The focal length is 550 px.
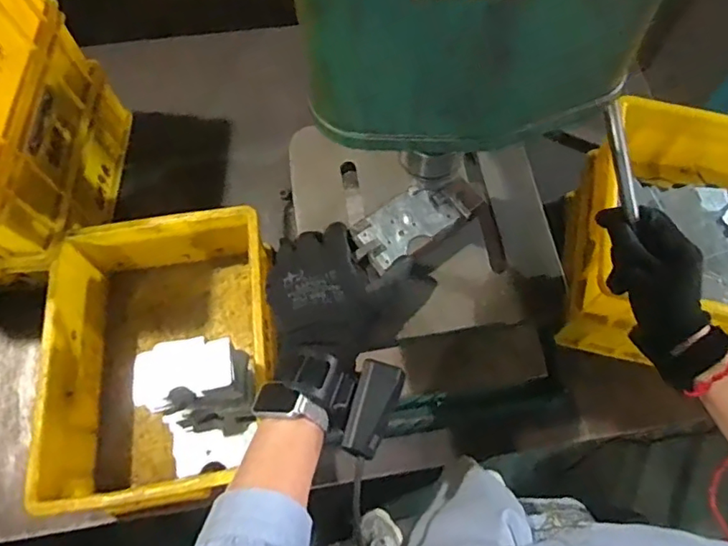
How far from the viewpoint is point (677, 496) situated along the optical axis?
4.406ft

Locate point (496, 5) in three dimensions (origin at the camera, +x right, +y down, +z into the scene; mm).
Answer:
(50, -100, 192)

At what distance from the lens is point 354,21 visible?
0.662 feet

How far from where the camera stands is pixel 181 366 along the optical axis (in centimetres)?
60.2

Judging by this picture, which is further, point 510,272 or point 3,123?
point 3,123

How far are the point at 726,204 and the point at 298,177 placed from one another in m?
0.529

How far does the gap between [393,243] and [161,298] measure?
0.470 metres

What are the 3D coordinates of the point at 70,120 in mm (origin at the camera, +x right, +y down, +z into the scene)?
(-400, -213, 772)

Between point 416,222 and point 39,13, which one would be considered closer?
point 416,222

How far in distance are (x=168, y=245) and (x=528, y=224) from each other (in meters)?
0.514

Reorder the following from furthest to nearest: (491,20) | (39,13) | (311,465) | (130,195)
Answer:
1. (130,195)
2. (39,13)
3. (311,465)
4. (491,20)

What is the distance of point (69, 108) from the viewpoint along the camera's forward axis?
2.515 ft

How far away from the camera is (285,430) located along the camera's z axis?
0.423 meters

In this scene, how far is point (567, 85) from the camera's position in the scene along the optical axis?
24.4 cm

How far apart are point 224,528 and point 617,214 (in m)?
0.382

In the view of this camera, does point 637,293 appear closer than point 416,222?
Yes

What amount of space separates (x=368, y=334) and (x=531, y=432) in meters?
0.365

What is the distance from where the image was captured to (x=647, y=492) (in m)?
1.398

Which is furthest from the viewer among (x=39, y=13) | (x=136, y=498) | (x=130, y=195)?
(x=130, y=195)

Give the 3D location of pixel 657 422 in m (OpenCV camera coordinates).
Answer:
(0.387, 0.193, 0.715)

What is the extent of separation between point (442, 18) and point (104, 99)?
0.799 metres

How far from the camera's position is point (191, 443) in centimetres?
67.3

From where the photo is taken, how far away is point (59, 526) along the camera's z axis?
73.5 cm
